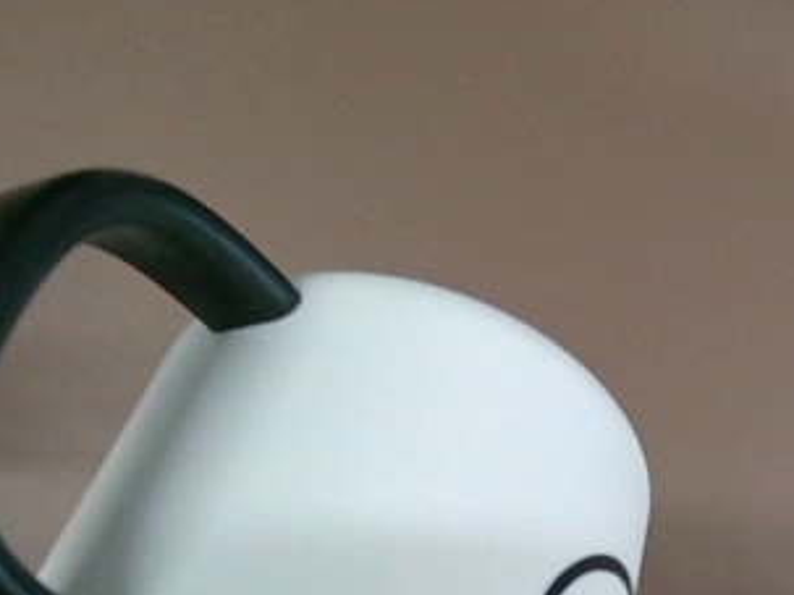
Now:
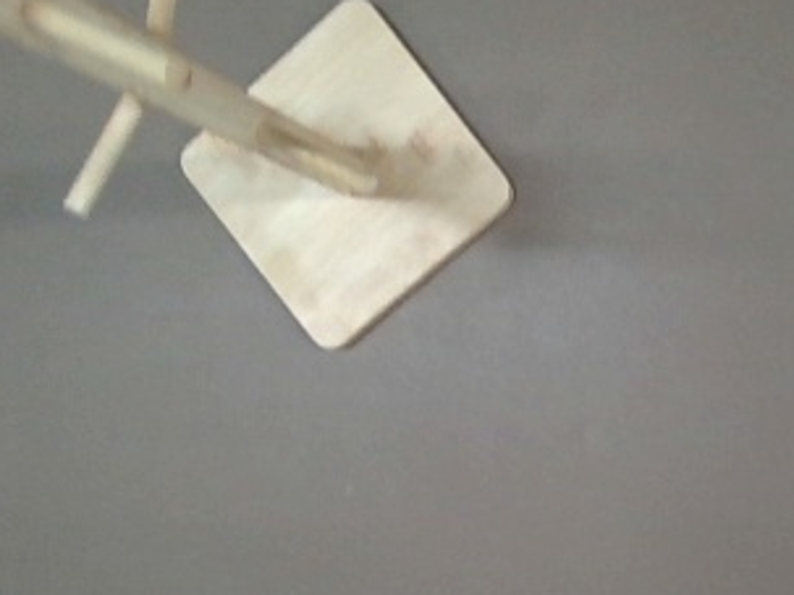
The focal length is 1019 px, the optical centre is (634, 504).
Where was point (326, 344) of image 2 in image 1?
out of view
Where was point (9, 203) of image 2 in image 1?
out of view
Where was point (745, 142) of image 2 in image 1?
hidden
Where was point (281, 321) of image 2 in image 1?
out of view
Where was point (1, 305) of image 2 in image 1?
out of view
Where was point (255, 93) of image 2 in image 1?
out of view
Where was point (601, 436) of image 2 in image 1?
out of view
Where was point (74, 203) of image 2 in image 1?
out of view
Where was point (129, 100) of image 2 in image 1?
out of view
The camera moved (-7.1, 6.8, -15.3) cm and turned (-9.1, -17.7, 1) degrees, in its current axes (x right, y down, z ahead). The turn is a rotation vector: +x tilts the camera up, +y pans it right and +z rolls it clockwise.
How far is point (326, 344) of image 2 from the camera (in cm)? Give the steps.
Match in image 1: out of view, so can't triangulate
Depth ≈ 65.1 cm
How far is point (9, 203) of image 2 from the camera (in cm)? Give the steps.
Match in image 1: out of view, so can't triangulate
Depth ≈ 67.4 cm
